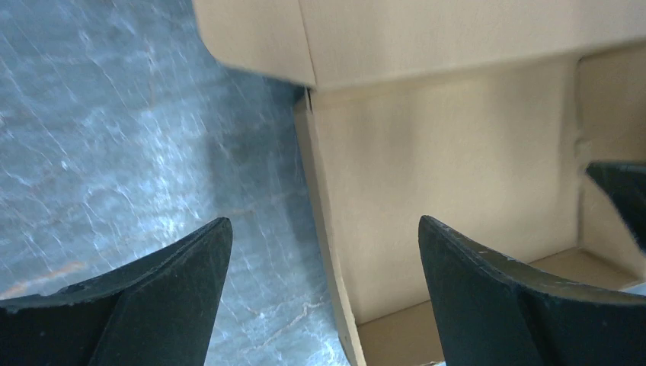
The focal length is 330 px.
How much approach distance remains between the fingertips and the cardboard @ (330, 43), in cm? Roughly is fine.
8

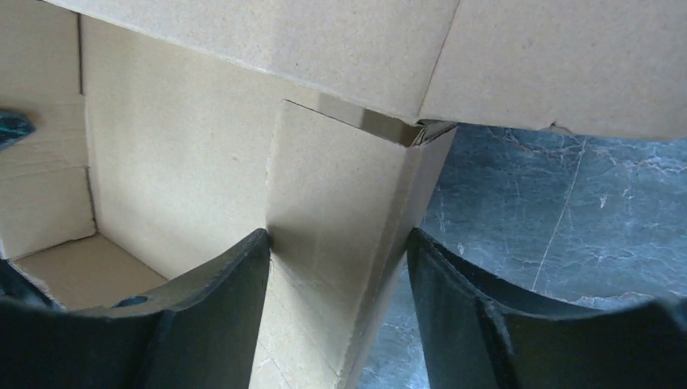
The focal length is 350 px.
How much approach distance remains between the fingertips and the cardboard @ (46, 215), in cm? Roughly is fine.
7

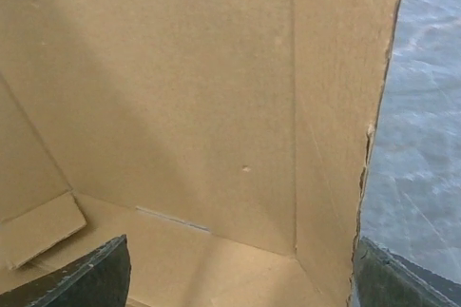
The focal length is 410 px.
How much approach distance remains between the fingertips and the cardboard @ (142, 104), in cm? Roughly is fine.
8

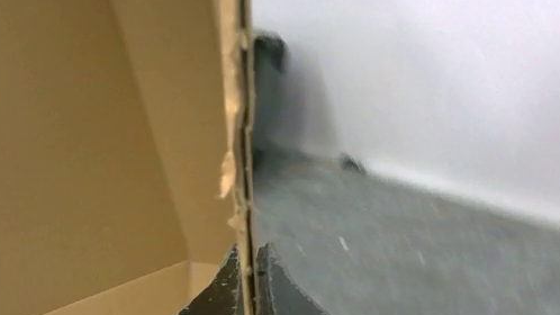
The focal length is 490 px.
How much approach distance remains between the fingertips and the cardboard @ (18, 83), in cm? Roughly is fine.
13

